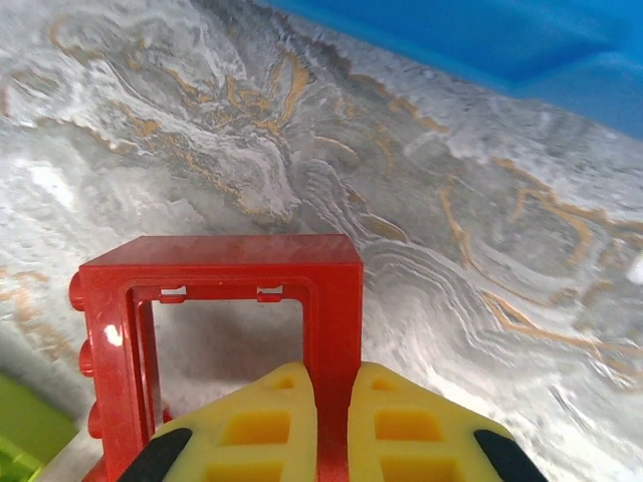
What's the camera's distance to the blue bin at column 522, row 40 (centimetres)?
About 7.7 cm from the camera.
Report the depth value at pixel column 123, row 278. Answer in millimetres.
82 mm.
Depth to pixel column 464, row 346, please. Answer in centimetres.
Depth: 13.3 cm.
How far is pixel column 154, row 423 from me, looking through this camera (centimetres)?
The camera is 9.6 cm from pixel column 154, row 423.
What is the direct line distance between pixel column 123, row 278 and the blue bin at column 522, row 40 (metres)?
Just about 0.094 m.
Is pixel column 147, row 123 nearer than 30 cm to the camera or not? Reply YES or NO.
YES
